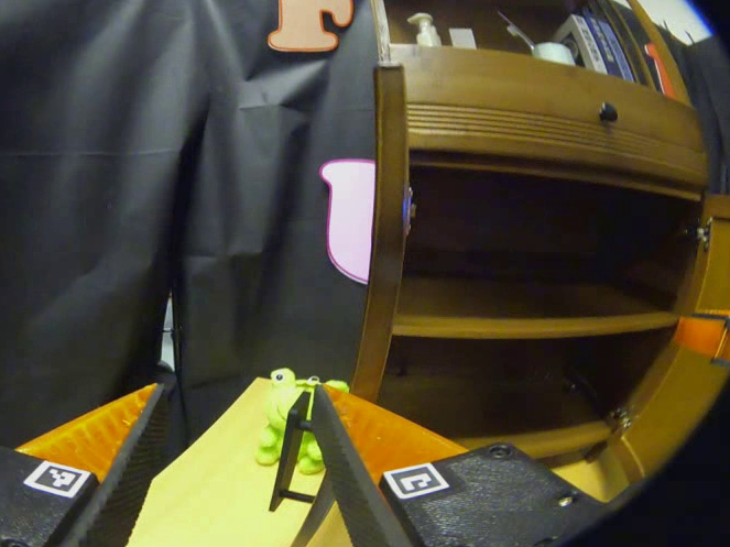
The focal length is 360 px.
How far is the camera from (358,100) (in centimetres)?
70.0

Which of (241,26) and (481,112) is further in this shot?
(241,26)

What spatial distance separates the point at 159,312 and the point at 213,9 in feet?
2.73

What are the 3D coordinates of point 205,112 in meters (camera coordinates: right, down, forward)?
(-0.300, -0.365, 0.578)

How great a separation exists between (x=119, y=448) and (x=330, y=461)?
0.233 feet

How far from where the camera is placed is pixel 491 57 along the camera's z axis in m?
0.32

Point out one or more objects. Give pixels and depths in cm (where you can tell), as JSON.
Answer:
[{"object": "green frog toy", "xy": [274, 429], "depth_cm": 59.2}, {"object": "pale worktop", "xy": [211, 535]}]

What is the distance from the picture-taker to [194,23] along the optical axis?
0.53 m

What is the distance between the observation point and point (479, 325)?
44.1 centimetres

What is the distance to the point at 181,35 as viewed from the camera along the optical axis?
0.50m

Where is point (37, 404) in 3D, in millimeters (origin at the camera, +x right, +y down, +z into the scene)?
(-451, 257, 324)

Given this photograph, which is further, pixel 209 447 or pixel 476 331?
pixel 209 447

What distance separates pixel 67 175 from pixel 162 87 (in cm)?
28.3

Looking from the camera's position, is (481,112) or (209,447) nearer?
(481,112)

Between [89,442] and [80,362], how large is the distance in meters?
0.49

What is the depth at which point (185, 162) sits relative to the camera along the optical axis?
55.7cm

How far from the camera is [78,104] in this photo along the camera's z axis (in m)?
0.32

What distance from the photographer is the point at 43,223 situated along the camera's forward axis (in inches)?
12.21
